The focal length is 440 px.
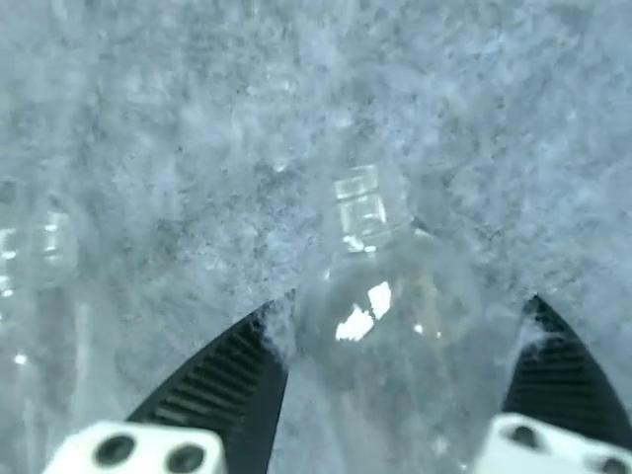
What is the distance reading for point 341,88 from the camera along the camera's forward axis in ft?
0.346

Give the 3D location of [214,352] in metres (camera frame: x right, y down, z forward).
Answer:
(-0.023, 0.026, 0.102)

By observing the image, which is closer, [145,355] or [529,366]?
[529,366]

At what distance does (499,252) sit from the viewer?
11.3 centimetres

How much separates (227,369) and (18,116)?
0.279 feet

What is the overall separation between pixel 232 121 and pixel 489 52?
0.062 meters

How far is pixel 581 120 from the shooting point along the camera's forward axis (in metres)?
0.102

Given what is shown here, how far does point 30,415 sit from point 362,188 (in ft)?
0.422

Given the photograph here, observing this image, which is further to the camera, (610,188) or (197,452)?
(610,188)

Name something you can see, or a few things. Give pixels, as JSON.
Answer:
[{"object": "topless clear bottle", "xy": [364, 211]}]

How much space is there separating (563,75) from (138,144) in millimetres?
102

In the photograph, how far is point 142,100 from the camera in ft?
0.364

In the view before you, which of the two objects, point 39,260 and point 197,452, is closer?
point 197,452

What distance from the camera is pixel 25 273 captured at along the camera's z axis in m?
0.128

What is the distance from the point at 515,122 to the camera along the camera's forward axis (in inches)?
4.09

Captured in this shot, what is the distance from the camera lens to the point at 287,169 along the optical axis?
0.368ft

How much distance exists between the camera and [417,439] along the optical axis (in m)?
0.122

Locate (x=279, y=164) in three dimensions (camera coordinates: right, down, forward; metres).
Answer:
(-0.009, -0.018, 0.112)
